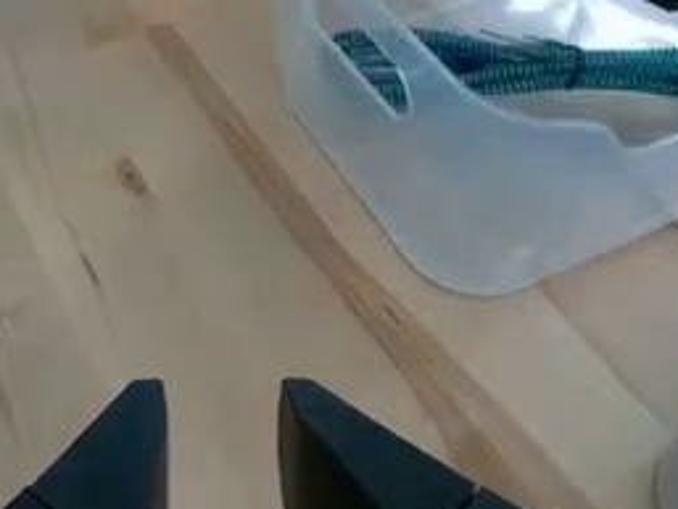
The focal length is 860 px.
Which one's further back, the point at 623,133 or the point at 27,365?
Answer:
The point at 623,133
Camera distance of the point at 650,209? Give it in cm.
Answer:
Around 27.5 centimetres
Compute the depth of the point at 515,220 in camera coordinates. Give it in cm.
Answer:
Around 24.7 centimetres
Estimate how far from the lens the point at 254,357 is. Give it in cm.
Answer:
Around 25.5 centimetres
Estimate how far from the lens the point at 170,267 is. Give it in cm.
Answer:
Around 26.9 centimetres
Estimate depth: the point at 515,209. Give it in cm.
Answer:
Around 24.1 centimetres
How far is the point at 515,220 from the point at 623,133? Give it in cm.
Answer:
Around 9.6 centimetres
